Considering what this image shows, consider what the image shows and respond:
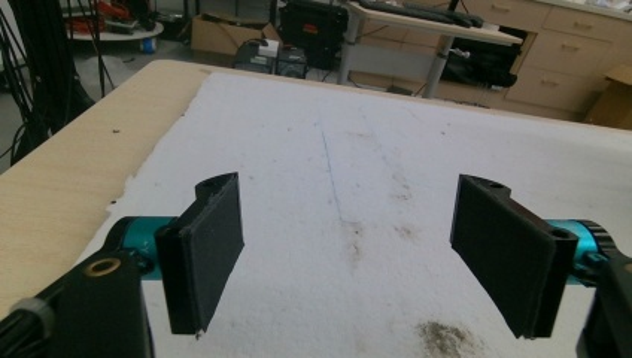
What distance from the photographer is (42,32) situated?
0.943m

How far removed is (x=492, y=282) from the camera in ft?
0.288

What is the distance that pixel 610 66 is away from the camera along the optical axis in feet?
8.453

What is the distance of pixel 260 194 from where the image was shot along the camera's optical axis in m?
0.236

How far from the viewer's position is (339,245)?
206 mm

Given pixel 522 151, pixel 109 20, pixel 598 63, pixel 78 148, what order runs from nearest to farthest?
pixel 78 148 → pixel 522 151 → pixel 109 20 → pixel 598 63

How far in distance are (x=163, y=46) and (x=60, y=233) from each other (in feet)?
9.436

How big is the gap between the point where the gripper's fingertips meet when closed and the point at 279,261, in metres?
0.089

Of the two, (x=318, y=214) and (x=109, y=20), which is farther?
(x=109, y=20)

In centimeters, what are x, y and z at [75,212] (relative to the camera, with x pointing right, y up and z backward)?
(-15.6, -2.2, -20.7)

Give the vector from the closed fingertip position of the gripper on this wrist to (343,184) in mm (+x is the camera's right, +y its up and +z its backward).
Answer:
(13, 3, -151)

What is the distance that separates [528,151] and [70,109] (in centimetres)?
127.6

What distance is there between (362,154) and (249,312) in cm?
19.5

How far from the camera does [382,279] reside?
0.189 metres

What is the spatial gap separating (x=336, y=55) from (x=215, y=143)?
8.684 feet

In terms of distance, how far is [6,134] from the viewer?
1.405m

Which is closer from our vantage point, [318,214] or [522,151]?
[318,214]

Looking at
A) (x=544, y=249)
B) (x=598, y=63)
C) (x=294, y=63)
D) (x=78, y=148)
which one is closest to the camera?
(x=544, y=249)

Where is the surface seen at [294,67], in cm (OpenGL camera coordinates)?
(-11.1, 56.6, -164.3)

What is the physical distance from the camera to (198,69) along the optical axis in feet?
1.545

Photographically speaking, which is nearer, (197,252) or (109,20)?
(197,252)

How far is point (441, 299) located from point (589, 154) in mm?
390

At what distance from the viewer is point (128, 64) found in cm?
216.6

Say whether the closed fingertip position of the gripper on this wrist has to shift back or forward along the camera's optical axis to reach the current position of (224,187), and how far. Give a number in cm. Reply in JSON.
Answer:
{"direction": "back", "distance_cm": 2.4}

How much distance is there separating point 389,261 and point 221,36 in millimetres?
2526

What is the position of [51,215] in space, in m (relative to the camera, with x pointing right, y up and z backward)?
(-0.167, -0.023, -0.202)

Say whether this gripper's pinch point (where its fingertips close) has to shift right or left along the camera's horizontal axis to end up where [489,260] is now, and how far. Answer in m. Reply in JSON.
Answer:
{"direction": "right", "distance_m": 0.038}
